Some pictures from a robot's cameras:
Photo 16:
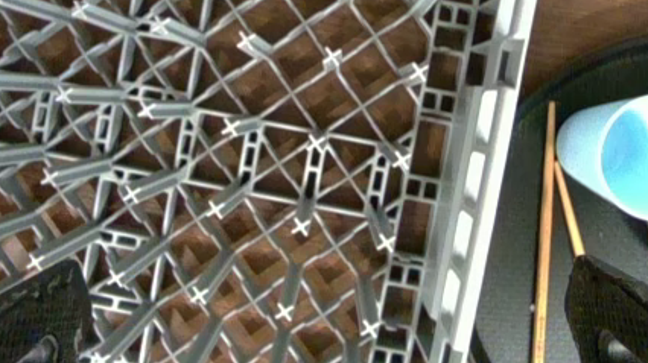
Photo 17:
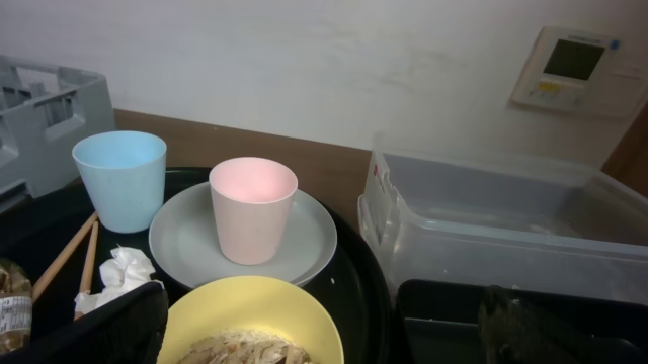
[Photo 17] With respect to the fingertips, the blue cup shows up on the left side of the frame.
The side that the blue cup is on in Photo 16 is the right.
